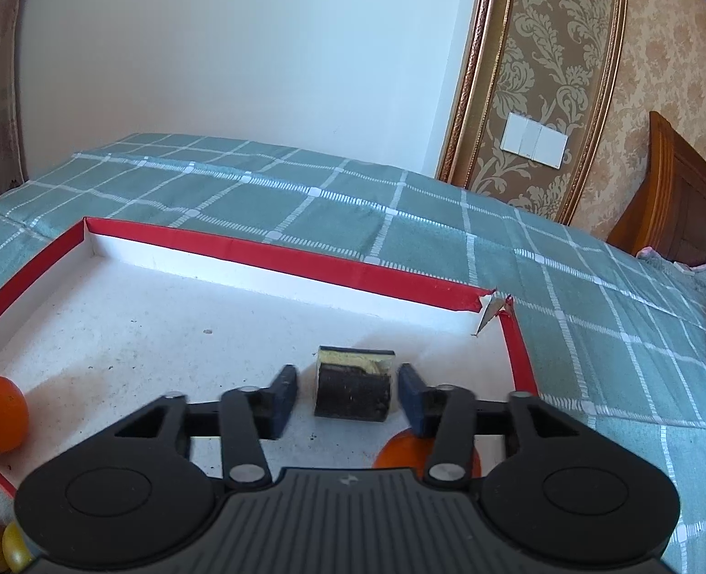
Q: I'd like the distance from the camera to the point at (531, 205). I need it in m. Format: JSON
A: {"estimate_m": 0.744}
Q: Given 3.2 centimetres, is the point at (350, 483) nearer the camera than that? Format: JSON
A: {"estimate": false}
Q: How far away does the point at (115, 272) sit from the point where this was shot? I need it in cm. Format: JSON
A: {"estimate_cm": 21.0}
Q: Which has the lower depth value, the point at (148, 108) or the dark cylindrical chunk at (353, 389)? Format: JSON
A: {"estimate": "dark cylindrical chunk at (353, 389)"}
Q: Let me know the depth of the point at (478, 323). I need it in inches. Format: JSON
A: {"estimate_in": 8.5}
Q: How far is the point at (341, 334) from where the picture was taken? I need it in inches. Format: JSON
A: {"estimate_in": 8.0}
